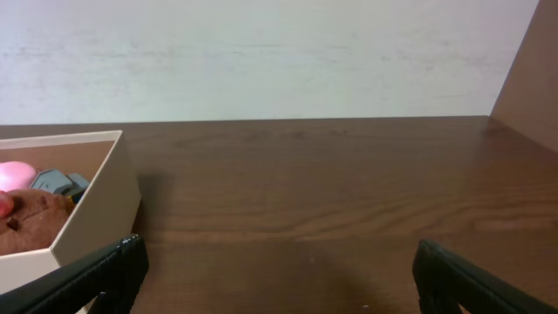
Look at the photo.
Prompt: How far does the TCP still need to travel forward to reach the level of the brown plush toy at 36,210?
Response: approx. 4.4 inches

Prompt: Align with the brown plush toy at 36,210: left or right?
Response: left

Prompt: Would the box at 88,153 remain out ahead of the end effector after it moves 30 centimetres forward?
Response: no

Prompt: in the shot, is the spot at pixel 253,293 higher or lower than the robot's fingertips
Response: lower

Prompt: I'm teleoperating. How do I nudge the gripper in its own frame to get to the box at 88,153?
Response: 8.7 inches to the left; 2.5 inches down; 8.9 inches forward

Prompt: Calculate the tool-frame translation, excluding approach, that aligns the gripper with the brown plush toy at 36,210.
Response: 7.5 inches to the left; 2.4 inches down

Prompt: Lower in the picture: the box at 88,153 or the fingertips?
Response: the fingertips

